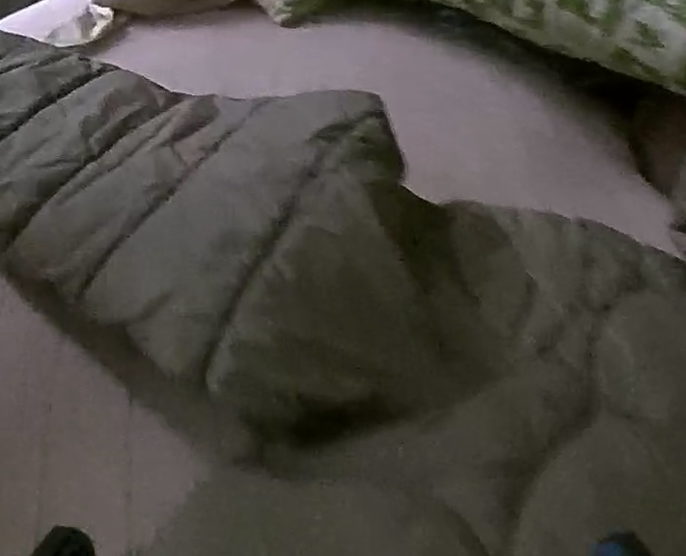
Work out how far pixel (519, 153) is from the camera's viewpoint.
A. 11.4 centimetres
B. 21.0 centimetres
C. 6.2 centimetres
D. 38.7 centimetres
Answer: D. 38.7 centimetres
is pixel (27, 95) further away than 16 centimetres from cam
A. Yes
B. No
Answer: A. Yes
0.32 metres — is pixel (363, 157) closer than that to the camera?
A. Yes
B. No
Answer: A. Yes
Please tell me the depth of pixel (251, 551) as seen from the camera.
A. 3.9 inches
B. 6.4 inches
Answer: B. 6.4 inches
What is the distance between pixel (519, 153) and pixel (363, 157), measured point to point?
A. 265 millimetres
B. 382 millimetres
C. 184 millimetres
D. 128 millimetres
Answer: C. 184 millimetres
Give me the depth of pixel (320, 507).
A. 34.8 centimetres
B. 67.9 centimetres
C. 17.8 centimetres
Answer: C. 17.8 centimetres
